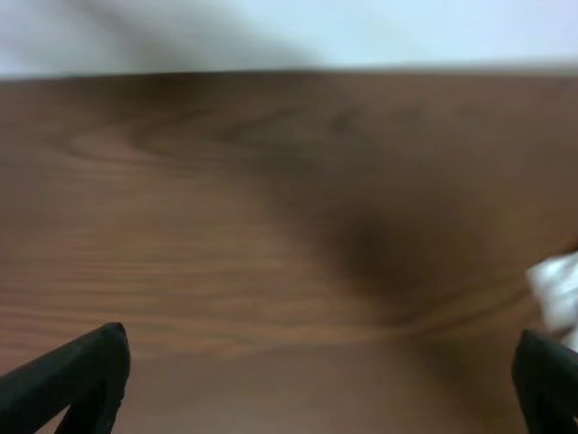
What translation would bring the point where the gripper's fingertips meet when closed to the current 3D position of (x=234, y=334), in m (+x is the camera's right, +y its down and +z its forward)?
(-0.058, 0.074, 0.272)

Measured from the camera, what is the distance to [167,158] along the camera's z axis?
455mm

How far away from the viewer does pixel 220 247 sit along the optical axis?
406 millimetres

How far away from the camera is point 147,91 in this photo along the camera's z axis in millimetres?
499

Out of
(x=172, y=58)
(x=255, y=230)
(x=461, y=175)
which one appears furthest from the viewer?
(x=172, y=58)

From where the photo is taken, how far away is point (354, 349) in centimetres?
36.1

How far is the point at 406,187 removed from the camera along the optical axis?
44.2cm

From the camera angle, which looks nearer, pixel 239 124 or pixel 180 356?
pixel 180 356

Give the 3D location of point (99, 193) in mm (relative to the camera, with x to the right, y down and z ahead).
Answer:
(-201, -25, 433)

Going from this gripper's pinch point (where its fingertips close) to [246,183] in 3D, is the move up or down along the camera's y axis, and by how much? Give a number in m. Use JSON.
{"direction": "up", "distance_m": 0.071}

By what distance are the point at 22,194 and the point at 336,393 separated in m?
0.38

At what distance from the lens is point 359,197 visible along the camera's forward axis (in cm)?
43.5

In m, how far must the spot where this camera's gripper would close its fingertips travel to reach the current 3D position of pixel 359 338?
0.29

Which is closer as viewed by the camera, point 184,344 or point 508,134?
point 184,344

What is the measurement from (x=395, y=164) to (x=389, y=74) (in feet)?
0.49

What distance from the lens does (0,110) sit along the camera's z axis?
48.2cm

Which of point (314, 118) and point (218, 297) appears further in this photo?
point (314, 118)

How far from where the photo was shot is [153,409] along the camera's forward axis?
1.110 ft

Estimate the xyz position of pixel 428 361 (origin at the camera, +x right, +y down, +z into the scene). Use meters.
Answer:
(0.130, 0.135, 0.356)

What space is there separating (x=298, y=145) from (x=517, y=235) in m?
0.27

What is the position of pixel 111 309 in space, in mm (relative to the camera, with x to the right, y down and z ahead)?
(-164, 86, 377)

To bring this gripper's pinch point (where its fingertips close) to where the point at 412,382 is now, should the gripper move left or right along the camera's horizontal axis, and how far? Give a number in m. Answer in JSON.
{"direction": "right", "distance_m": 0.105}

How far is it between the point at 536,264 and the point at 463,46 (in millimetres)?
287

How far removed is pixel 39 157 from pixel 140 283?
0.20 m

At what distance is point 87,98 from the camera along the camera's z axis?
0.49 meters

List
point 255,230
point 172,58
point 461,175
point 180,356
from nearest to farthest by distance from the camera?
point 180,356 → point 255,230 → point 461,175 → point 172,58

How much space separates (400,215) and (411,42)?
0.749 ft
